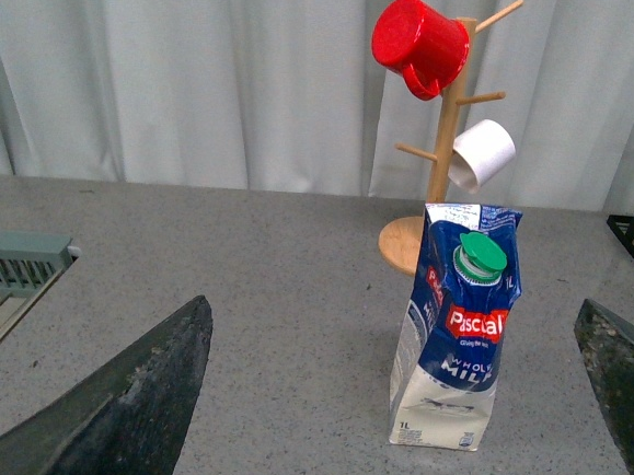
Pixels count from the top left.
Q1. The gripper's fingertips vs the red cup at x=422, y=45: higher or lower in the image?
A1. In the image, the gripper's fingertips appear lower than the red cup at x=422, y=45.

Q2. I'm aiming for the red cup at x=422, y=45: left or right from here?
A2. Easy: right.

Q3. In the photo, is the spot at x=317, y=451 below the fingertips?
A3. Yes.

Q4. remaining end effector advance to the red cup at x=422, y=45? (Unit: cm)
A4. Around 34.5 centimeters forward.

